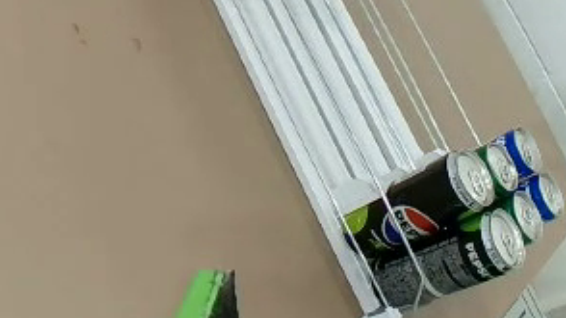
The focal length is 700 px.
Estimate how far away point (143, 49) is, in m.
0.576
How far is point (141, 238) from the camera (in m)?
0.483
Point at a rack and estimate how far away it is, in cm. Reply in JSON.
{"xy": [341, 122], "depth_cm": 72.2}
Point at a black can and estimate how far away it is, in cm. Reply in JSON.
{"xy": [451, 187], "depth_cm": 55.6}
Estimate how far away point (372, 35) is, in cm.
87.6
